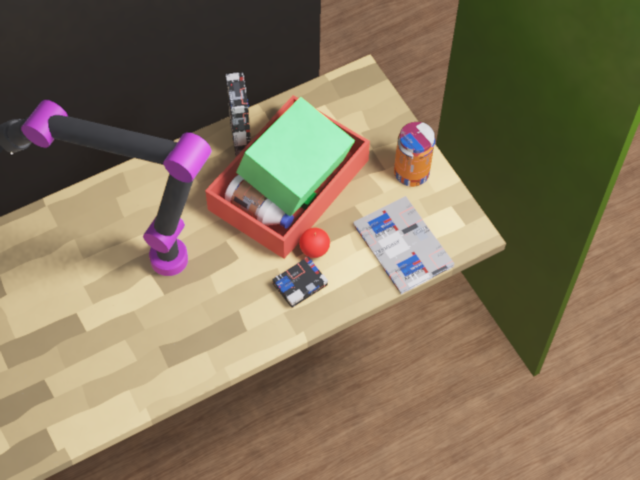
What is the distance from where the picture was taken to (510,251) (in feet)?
10.69

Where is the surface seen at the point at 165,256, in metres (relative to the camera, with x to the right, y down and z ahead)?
(-0.309, 0.033, 2.540)

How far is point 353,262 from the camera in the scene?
102.47 inches

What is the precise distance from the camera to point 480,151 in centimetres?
315.7

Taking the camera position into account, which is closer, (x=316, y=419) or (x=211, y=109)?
(x=211, y=109)

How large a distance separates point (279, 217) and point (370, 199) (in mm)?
210

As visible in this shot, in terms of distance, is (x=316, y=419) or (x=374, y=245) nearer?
(x=374, y=245)

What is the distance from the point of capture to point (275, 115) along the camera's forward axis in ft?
8.83

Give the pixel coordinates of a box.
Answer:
(300, 282)

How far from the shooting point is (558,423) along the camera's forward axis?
3.43 metres

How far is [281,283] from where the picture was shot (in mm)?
2549

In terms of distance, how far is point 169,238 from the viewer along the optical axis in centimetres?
246.9

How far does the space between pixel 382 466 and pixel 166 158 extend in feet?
4.78

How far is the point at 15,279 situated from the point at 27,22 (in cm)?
52.5

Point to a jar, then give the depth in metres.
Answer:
(414, 154), 2.587 metres

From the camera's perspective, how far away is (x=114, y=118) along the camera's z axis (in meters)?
3.00

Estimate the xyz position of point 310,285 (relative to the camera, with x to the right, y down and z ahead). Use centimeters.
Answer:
(-1.9, 9.1, 254.7)

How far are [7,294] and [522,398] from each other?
4.991ft

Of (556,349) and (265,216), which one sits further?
(556,349)
